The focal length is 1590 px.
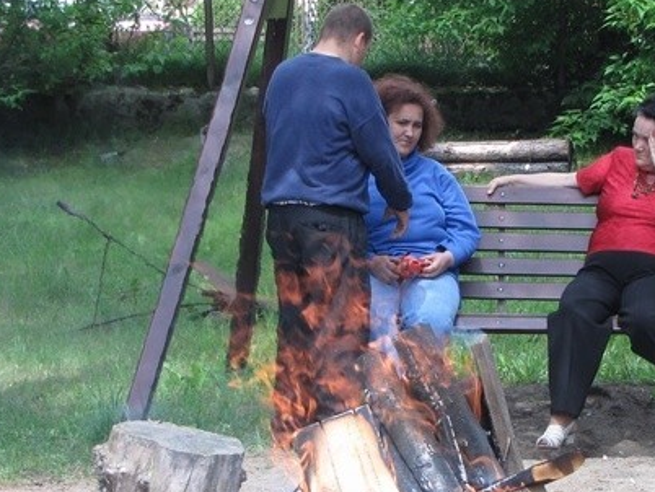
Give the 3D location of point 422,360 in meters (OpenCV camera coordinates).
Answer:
(0.31, 0.37, 5.17)

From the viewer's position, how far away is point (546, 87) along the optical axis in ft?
52.3

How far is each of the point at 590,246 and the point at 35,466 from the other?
2506mm

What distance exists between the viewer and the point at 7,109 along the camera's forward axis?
1668 centimetres

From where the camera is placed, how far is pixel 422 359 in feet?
17.0

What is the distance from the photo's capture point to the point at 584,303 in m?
6.49

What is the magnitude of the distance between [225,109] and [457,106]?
9737 millimetres

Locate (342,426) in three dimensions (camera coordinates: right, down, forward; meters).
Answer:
(0.05, 0.56, 4.92)

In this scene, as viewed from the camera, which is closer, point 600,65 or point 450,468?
point 450,468

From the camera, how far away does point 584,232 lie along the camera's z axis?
22.8 ft

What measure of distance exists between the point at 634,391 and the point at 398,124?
73.0 inches

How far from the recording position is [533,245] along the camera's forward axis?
22.7 feet

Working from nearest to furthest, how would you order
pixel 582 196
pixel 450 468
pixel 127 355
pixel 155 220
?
pixel 450 468 → pixel 582 196 → pixel 127 355 → pixel 155 220

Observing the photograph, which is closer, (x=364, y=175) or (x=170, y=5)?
(x=364, y=175)

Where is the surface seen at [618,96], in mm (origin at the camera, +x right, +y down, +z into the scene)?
(2635, -1353, 14382)

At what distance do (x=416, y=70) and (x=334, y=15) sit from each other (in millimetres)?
10535

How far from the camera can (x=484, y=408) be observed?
545 centimetres

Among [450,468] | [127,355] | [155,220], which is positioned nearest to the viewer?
[450,468]

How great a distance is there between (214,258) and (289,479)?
4.85 metres

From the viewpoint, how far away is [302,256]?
591 centimetres

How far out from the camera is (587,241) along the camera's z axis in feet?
22.7

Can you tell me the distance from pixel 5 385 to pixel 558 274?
9.35ft
